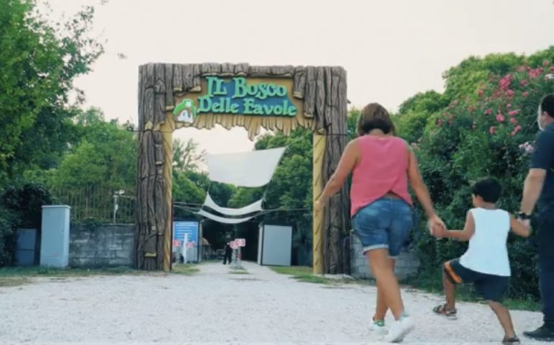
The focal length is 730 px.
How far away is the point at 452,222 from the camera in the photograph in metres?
11.3

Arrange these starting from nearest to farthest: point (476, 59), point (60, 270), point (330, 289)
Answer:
point (330, 289), point (60, 270), point (476, 59)

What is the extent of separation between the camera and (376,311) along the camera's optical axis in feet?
18.0

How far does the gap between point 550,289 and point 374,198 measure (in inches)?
59.3

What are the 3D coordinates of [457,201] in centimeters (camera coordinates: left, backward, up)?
(-276, -1117, -44)

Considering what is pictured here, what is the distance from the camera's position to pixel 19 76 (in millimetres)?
13406

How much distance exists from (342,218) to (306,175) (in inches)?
785

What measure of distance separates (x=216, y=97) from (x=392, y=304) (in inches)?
478

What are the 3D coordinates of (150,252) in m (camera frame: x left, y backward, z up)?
(2.84, -16.39, -1.79)

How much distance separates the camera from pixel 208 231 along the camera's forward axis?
60.8 meters

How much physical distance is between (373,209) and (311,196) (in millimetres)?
24443

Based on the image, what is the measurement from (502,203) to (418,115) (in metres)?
30.2

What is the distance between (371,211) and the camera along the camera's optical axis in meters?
5.01

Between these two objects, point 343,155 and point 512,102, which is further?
point 512,102

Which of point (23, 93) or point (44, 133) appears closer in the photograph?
point (23, 93)

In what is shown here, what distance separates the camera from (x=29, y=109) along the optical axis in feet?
43.3

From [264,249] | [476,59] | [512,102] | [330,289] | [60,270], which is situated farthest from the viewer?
[476,59]

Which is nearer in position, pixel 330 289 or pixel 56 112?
pixel 330 289

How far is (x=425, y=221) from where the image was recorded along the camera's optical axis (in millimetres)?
13156

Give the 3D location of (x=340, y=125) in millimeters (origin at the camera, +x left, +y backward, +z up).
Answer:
(-1433, -16609, 1073)

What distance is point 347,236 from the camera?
16391 millimetres

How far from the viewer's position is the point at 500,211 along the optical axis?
18.0 ft

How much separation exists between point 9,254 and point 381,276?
14.2 metres
